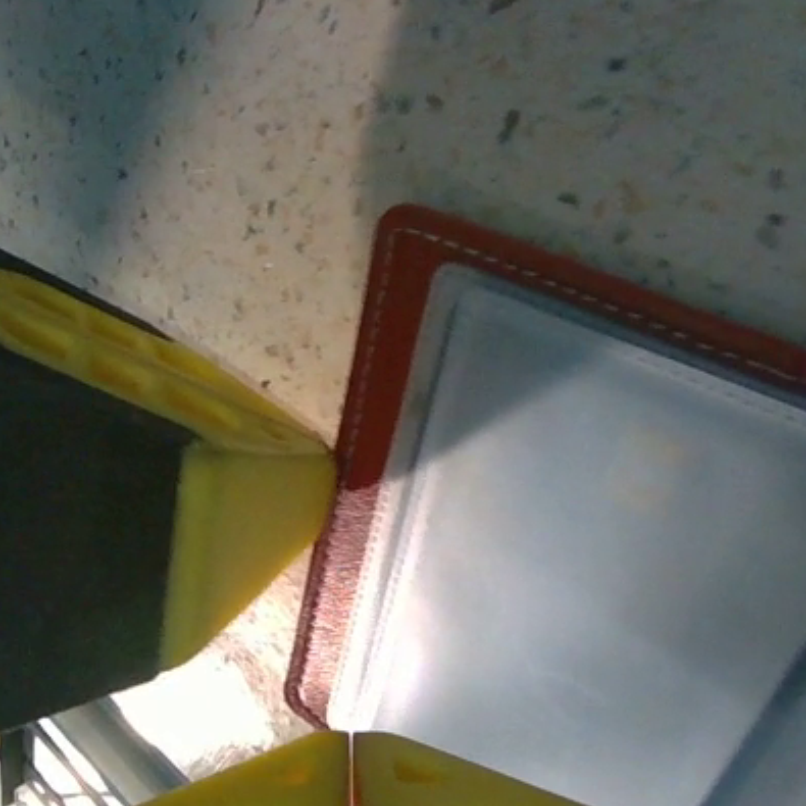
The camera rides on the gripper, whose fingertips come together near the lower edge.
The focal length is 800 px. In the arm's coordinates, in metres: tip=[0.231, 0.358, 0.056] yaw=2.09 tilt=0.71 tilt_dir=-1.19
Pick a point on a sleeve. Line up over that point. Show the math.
Sleeve: at (602, 570)
Where the gripper would land: (511, 638)
Gap right in the image ≈ 0.013 m
Gap up in the image ≈ 0.016 m
Image right, in the arm's axes = (cos(yaw), sin(yaw)) = (cos(2.09), sin(2.09)) = (-0.496, 0.868)
Image up, in the arm's axes = (-sin(yaw), cos(yaw)) = (-0.868, -0.496)
Move = gap right × image right + gap up × image up = 0.013 × (-0.496, 0.868) + 0.016 × (-0.868, -0.496) = (-0.020, 0.003) m
New position = tip + move = (0.231, 0.358) + (-0.020, 0.003) = (0.211, 0.361) m
Distance to move = √((-0.020)² + 0.003²) = 0.02022 m
Lined up to begin with (within 0.02 m)? 0.02022 ≥ 0.02, so no
